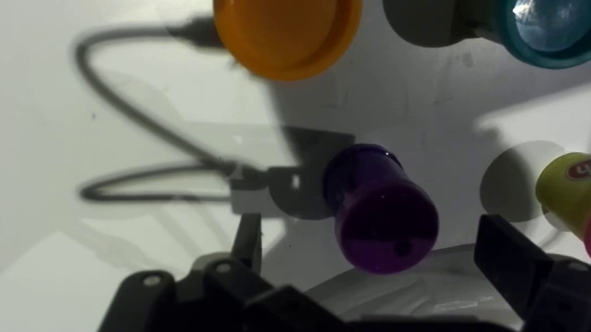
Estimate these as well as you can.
(1) I want to know how far the point at (138, 194) is from the camera. A rough figure will do. Reply in plain English.
Solution: It's about 0.22 m away.
(2) Distance of the point at (560, 142) from the lens? A rough figure will do. Reply in plain English.
Solution: About 0.23 m.
(3) please estimate depth for the point at (410, 116)
A rough figure will do. Reply in plain English.
Solution: Depth: 0.21 m.
(4) Range to the point at (386, 302)? A rough figure will do. Reply in plain English.
Solution: I'd say 0.23 m.
(5) Let me know whether the point at (560, 0) is farther from the camera than 0.3 m.
Solution: Nope.
(6) How far into the scene is the point at (20, 130), counting from the camera? A rough figure will do. Reply in plain English.
Solution: It's about 0.20 m away.
(7) How far is the point at (388, 184) from where the picture was taken? A rough figure will do. Reply in plain English.
Solution: The point at (388, 184) sits about 0.17 m away.
